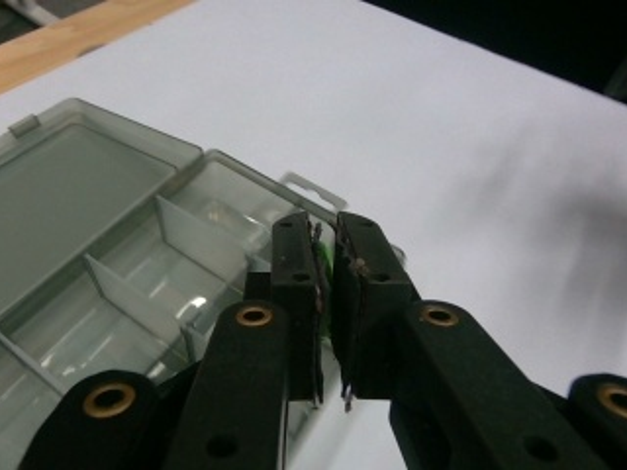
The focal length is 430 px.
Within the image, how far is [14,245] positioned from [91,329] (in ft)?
0.239

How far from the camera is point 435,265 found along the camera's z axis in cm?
27.6

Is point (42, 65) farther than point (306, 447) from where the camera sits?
Yes

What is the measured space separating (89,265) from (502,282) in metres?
0.240

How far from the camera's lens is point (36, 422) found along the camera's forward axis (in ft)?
0.602

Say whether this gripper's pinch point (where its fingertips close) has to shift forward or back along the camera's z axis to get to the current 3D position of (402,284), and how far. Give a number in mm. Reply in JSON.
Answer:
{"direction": "back", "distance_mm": 41}

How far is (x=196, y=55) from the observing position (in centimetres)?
38.0

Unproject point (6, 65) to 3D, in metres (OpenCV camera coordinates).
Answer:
(-0.279, -0.154, 0.365)

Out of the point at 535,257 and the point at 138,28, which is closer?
the point at 535,257

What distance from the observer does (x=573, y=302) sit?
27.5cm

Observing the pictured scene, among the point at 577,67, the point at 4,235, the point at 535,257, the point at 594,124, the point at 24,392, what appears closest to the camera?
the point at 24,392

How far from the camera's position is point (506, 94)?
0.407m

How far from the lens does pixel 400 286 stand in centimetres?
7.3

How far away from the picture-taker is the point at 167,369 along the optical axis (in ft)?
0.679

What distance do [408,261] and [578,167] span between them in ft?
0.623

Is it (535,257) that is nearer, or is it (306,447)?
(306,447)

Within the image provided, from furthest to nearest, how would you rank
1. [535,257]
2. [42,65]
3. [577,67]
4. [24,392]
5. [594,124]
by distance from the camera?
[577,67]
[594,124]
[42,65]
[535,257]
[24,392]

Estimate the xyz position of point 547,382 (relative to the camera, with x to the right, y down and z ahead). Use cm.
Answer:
(12.7, 8.0, 23.9)

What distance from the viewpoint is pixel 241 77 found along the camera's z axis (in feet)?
1.210

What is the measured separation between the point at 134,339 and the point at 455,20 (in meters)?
0.524

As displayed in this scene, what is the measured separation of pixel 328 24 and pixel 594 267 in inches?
13.03

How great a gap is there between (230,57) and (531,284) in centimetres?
30.7

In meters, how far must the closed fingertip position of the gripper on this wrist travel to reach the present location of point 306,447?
0.125

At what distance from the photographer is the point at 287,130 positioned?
1.096 feet

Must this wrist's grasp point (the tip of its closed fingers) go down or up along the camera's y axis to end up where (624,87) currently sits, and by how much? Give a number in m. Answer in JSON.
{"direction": "up", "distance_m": 0.085}

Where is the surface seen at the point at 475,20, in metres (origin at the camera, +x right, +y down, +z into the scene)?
(0.197, -0.263, 0.534)

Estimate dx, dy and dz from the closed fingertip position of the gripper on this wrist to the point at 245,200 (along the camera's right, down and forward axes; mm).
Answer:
(-43, -29, 149)
